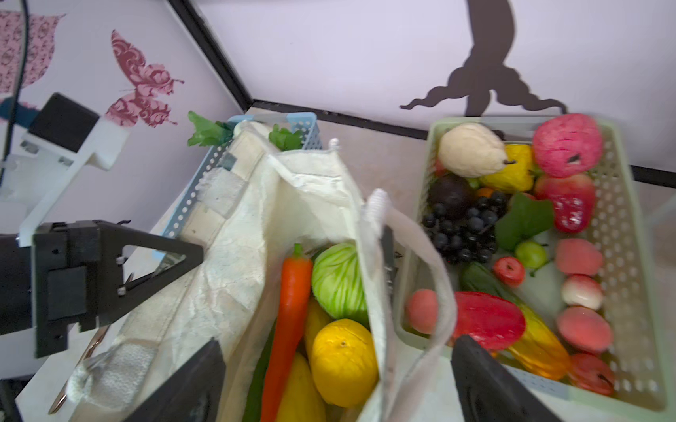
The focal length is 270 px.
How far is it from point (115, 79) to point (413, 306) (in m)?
0.656

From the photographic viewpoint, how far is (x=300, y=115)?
1.591 ft

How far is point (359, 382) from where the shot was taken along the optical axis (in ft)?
0.837

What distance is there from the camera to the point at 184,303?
23.5 cm

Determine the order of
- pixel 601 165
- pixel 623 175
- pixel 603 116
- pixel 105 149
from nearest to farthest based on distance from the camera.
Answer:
pixel 105 149 < pixel 623 175 < pixel 601 165 < pixel 603 116

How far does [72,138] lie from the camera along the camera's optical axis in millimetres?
175

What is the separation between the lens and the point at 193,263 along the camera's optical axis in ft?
0.791

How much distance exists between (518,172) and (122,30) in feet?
2.349

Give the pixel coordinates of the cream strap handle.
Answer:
(444, 295)

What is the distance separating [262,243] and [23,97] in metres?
0.502

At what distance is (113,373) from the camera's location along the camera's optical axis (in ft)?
0.635

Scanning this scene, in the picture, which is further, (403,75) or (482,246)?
(403,75)

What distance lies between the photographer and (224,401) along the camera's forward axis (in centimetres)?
27.1

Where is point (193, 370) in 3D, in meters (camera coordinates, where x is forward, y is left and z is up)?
(0.079, 0.042, -0.043)

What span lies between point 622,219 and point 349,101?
46.3 cm

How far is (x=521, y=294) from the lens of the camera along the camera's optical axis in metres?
0.322

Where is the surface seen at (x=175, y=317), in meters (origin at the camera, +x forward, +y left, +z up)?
(0.228, 0.137, -0.084)

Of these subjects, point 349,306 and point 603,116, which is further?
point 603,116
